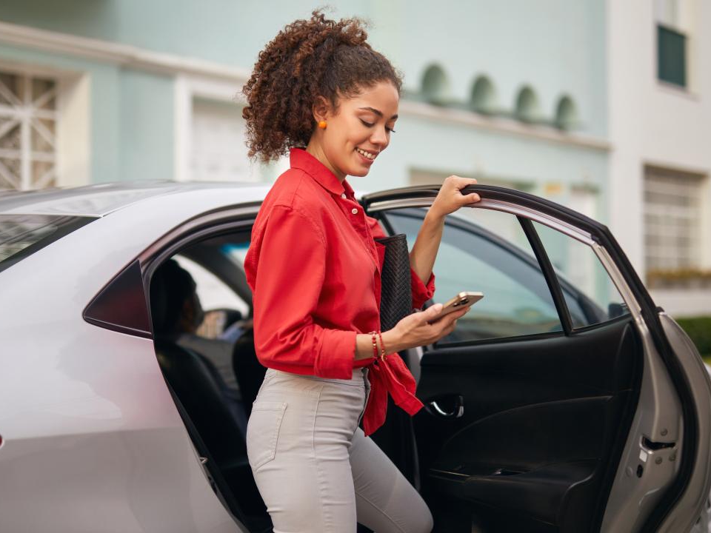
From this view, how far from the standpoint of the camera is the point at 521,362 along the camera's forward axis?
2.56 m

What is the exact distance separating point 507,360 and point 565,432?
0.28m

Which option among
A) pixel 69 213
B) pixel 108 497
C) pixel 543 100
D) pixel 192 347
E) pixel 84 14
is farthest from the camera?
pixel 543 100

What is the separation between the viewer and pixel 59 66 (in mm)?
7041

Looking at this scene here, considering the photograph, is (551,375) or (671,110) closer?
(551,375)

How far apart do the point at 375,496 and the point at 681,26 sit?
14.3 metres

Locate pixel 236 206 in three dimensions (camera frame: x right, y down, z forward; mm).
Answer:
(-333, -167, 2397)

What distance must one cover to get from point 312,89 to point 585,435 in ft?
4.01

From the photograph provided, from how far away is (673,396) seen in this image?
2.20 metres

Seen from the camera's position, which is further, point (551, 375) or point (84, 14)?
point (84, 14)

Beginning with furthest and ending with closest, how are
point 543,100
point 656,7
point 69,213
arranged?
point 656,7
point 543,100
point 69,213

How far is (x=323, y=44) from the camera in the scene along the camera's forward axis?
195 centimetres

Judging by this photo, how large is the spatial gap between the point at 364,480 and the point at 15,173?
6040 millimetres

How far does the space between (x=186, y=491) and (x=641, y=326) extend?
120 cm

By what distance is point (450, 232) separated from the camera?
309 cm

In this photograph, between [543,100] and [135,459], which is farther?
[543,100]

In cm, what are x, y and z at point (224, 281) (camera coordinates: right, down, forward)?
(-65, 7, 423)

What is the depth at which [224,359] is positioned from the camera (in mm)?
3864

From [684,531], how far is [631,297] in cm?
61

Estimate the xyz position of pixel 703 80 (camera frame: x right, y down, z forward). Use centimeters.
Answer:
(582, -312, 1454)

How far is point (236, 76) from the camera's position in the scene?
8349mm

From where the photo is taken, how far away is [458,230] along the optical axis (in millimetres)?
3074

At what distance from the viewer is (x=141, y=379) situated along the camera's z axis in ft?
6.26
